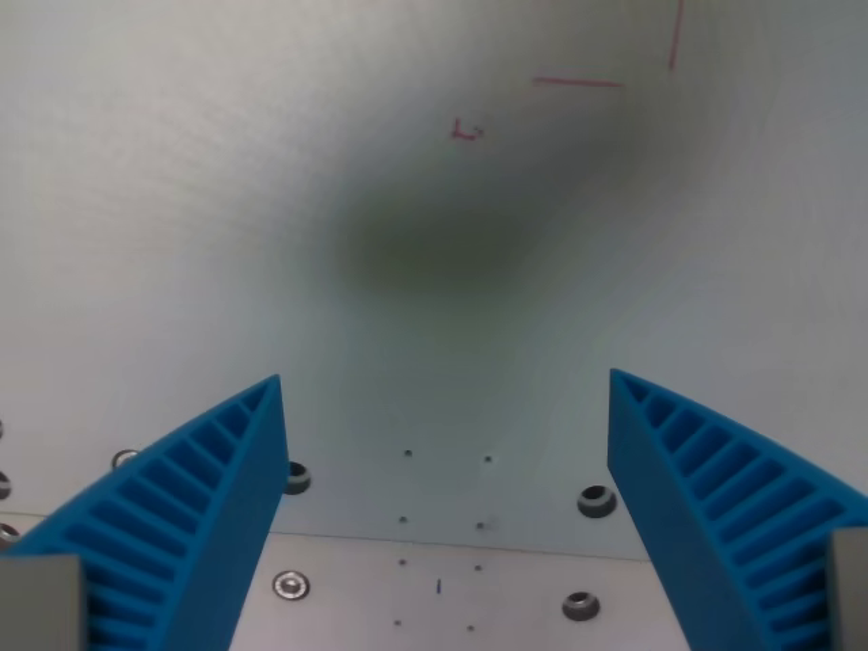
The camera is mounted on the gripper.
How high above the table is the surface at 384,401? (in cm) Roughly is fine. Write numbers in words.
zero centimetres
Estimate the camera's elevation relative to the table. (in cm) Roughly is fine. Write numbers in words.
thirty-two centimetres
